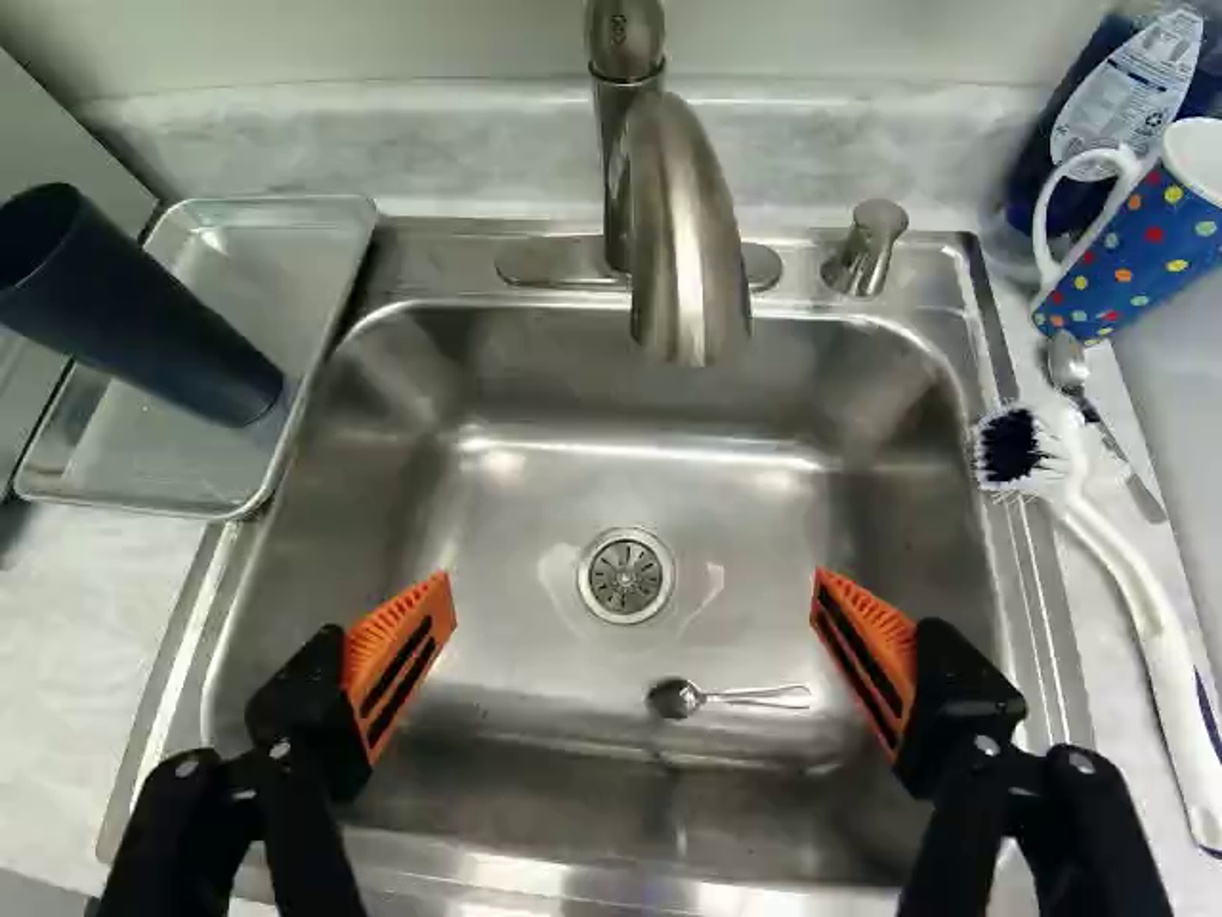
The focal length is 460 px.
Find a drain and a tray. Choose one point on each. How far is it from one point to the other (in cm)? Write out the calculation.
Drain: at (627, 575), depth ≈ 55.9 cm
Tray: at (298, 277), depth ≈ 43.8 cm
Offset in the image plane ≈ 44.5 cm
Depth offset = 55.9 − 43.8 = 12.1 cm
Total distance = √(offset in the image plane² + depth offset²) = √(44.5² + 12.1²) = 46.1 cm
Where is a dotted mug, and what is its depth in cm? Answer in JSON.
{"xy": [1144, 239], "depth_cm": 28.4}
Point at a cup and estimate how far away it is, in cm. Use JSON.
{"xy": [144, 314], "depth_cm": 28.2}
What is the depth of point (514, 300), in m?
0.423
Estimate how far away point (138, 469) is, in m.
0.377
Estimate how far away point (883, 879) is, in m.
0.276
